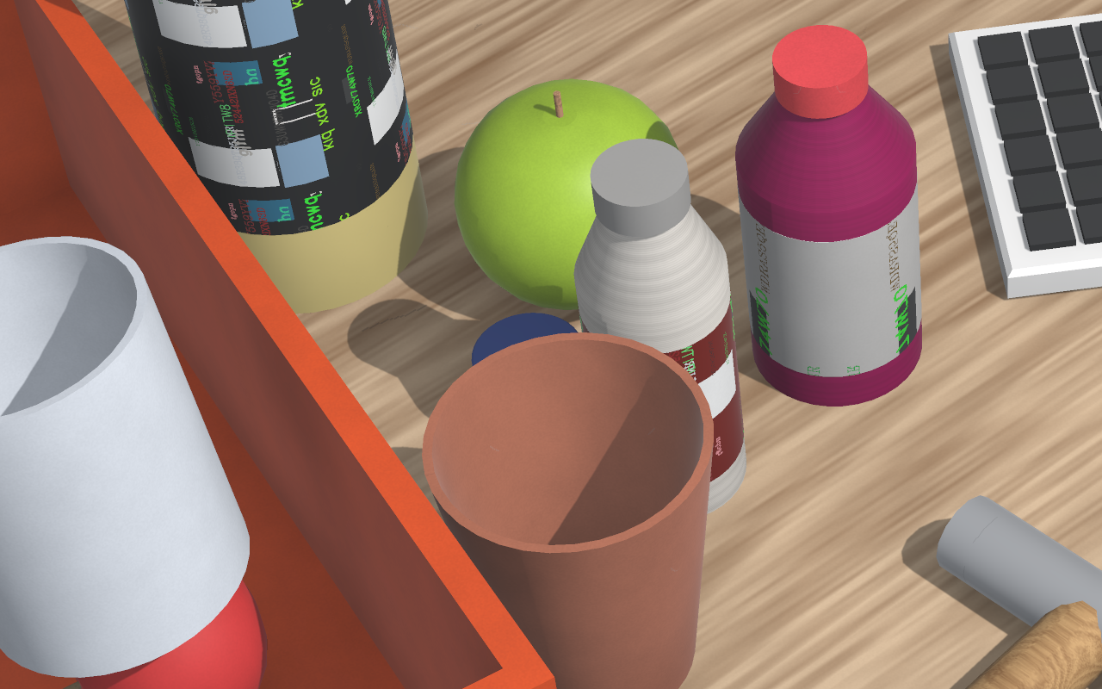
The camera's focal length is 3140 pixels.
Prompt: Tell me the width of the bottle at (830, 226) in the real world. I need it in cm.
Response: approx. 6 cm

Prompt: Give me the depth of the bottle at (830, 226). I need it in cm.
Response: approx. 101 cm

